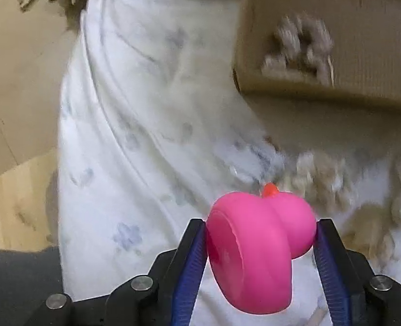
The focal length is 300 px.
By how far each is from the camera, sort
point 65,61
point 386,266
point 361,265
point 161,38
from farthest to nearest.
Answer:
point 65,61
point 161,38
point 386,266
point 361,265

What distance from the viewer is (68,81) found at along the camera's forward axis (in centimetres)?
28.9

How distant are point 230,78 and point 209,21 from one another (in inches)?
2.92

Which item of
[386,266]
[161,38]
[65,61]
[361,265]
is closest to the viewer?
[361,265]

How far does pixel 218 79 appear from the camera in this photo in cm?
25.9

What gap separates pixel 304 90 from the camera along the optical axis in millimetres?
189

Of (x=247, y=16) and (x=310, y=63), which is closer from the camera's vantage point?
(x=247, y=16)

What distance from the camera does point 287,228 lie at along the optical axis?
0.329 feet

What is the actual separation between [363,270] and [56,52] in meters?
1.076

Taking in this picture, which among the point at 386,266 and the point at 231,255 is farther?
the point at 386,266

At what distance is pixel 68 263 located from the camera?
0.229 meters

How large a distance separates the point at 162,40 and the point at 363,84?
0.200 m

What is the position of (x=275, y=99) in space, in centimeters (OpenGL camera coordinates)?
(6.4, 5.4, -24.7)

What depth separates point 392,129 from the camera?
0.762ft

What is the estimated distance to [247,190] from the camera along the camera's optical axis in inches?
8.99

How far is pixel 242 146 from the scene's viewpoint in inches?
9.11

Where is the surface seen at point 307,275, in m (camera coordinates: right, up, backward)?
(0.078, -0.087, -0.205)

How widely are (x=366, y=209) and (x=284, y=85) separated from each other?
4.66 inches

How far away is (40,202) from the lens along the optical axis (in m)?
0.598

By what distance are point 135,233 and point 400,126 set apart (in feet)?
0.835

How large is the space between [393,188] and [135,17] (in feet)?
1.002

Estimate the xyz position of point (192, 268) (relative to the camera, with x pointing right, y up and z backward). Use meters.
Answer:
(-0.004, -0.036, -0.098)

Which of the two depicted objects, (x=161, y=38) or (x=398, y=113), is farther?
(x=161, y=38)
